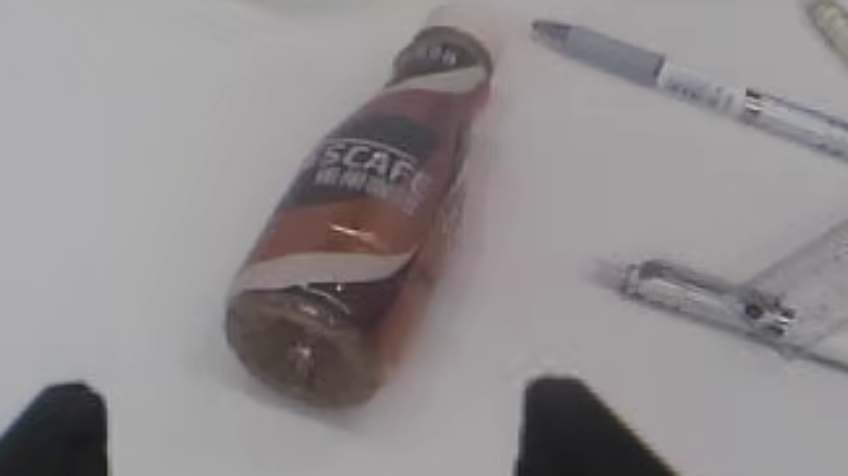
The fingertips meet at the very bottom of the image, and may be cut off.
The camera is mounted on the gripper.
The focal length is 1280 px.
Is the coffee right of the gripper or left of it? right
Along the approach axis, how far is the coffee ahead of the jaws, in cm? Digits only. 25.5
